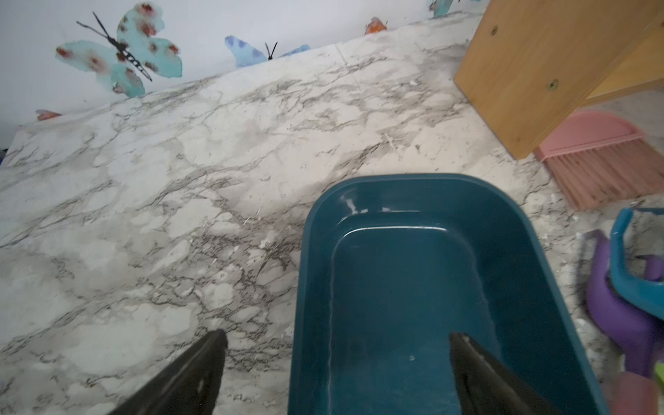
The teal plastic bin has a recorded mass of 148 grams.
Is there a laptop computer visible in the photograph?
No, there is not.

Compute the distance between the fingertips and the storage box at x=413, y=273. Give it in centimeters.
14.0

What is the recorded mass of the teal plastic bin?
The recorded mass of the teal plastic bin is 148 grams.

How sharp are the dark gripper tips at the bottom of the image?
The dark gripper tips appear blurred and out of focus.

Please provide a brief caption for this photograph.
Empty teal bin on a marbled surface

